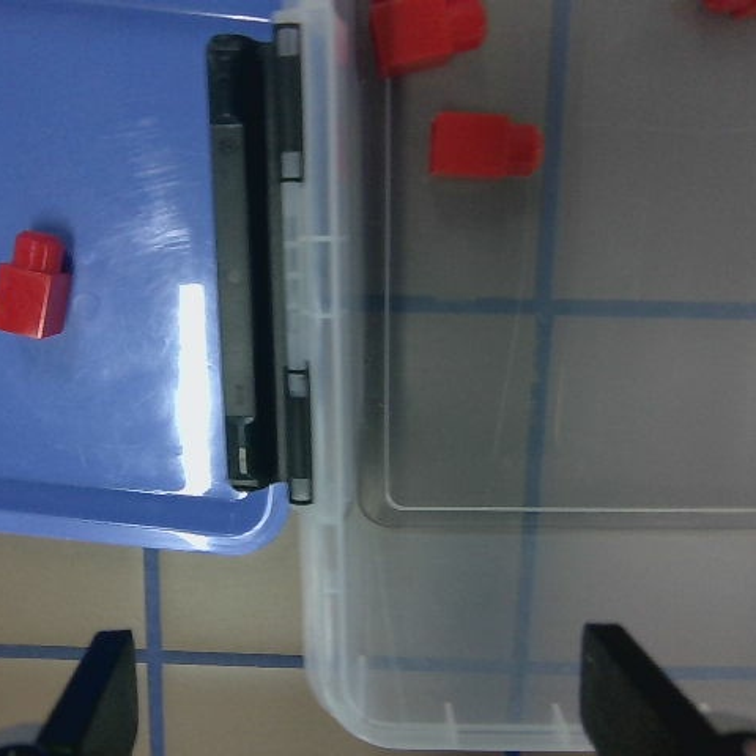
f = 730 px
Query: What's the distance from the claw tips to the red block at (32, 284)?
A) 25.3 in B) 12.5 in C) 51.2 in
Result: B)
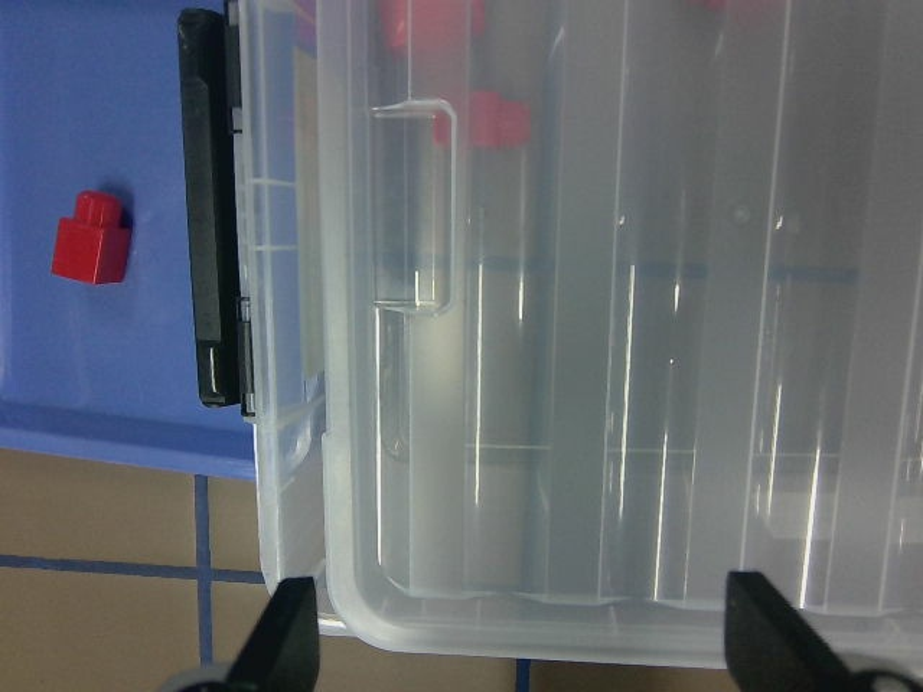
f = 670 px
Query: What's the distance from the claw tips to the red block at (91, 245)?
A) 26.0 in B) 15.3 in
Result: B)
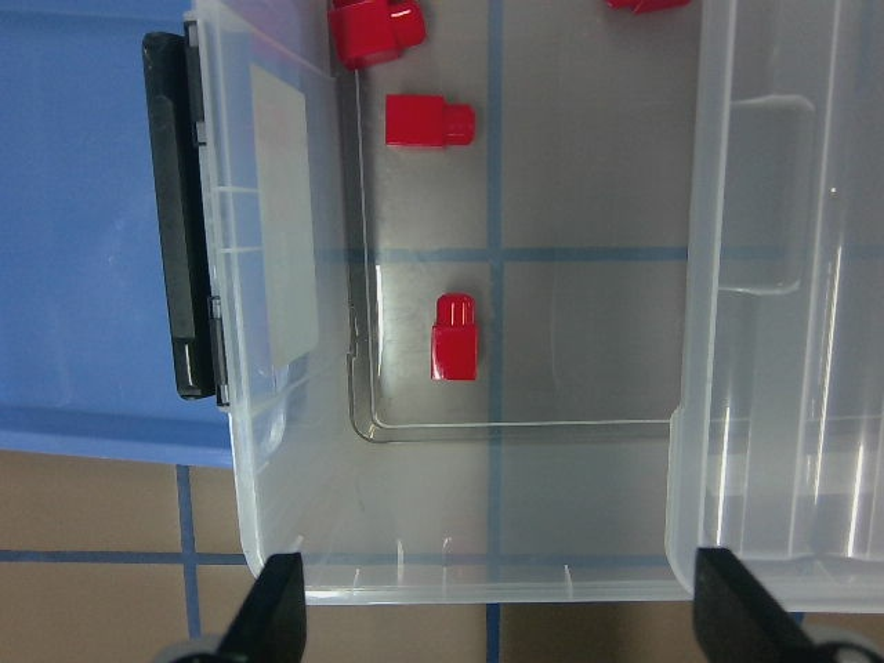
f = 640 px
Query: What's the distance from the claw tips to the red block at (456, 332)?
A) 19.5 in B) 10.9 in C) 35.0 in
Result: B)
